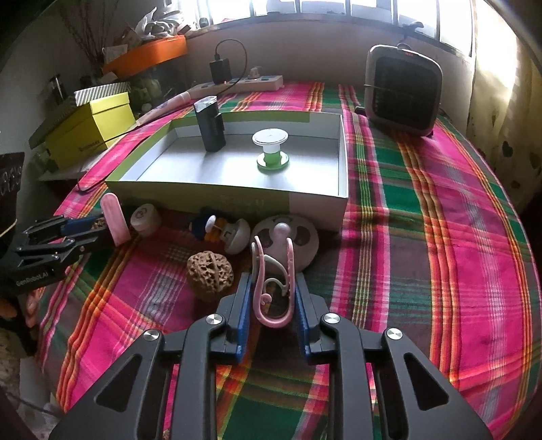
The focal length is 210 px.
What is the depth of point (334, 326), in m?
0.07
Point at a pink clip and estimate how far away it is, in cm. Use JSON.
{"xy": [110, 203], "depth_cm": 14.6}
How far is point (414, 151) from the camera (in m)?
0.22
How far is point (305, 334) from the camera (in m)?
0.07
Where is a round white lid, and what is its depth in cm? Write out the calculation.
Location: (270, 136)
Edges: (252, 139), (288, 134)
Span in pixels = sqrt((288 - 252)^2 + (139 - 134)^2) = 36 px
Real span: about 3.4 cm
Depth = focal length * real span / span in pixels = 210 * 3.4 / 36 = 19.8 cm
